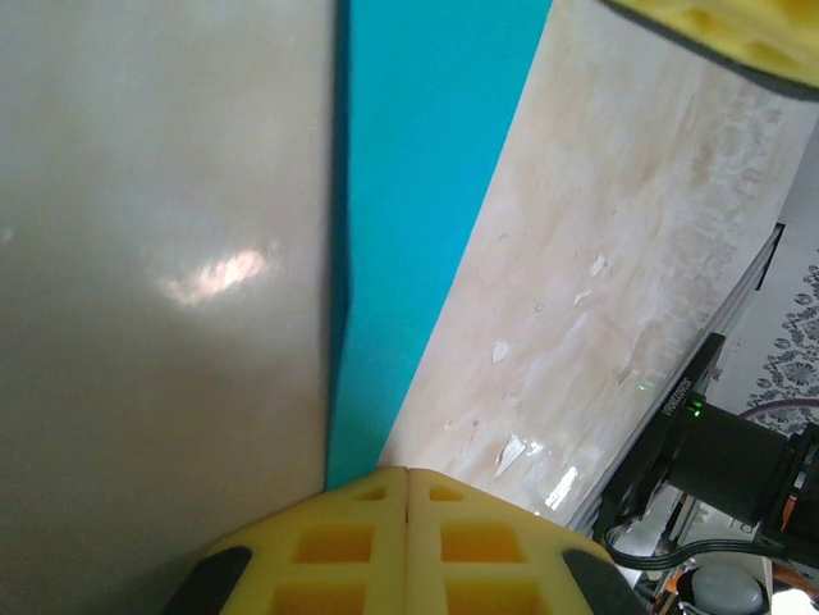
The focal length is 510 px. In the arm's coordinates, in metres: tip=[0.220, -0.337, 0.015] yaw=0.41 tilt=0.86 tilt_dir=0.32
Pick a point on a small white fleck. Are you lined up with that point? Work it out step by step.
Small white fleck: pixel (502, 349)
Spot straight below the gripper: (392, 486)
Error right in the picture ≈ 0.035 m
Error up in the picture ≈ 0.014 m
Picture right, in the arm's axes = (cos(yaw), sin(yaw)) = (cos(0.41), sin(0.41)) = (0.917, 0.399)
Picture up, in the arm's axes = (-sin(yaw), cos(yaw)) = (-0.399, 0.917)
Move = error right × picture right + error up × picture up = 0.035 × (0.917, 0.399) + 0.014 × (-0.399, 0.917) = (0.027, 0.027) m
New position = tip + move = (0.220, -0.337) + (0.027, 0.027) = (0.247, -0.310) m
Distance to move = √(0.027² + 0.027²) = 0.038 m
Lined up (within 0.02 m)? 0.038 ≥ 0.02, so no
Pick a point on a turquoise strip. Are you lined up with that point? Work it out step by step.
Turquoise strip: pixel (439, 67)
Spot straight below the gripper: (392, 486)
Error right in the picture ≈ 0.007 m
Error up in the picture ≈ 0.072 m
Picture right, in the arm's axes = (cos(yaw), sin(yaw)) = (cos(0.41), sin(0.41)) = (0.917, 0.399)
Picture up, in the arm's axes = (-sin(yaw), cos(yaw)) = (-0.399, 0.917)
Move = error right × picture right + error up × picture up = 0.007 × (0.917, 0.399) + 0.072 × (-0.399, 0.917) = (-0.022, 0.069) m
New position = tip + move = (0.220, -0.337) + (-0.022, 0.069) = (0.198, -0.268) m
Distance to move = √((-0.022)² + 0.069²) = 0.072 m
Lined up (within 0.02 m)? 0.072 ≥ 0.02, so no
